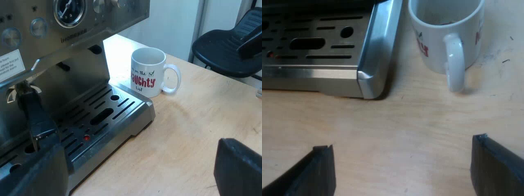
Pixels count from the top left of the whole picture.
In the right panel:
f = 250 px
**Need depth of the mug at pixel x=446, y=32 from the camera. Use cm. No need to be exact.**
26 cm or so.

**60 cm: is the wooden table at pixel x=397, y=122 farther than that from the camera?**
No.

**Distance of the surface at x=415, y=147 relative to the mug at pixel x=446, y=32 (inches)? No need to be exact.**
approx 6 in

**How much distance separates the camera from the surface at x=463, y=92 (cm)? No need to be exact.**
33 cm or so.

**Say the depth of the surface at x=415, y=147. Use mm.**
Its depth is about 309 mm.

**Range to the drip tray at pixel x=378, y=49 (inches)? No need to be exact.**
It's 13 in away.

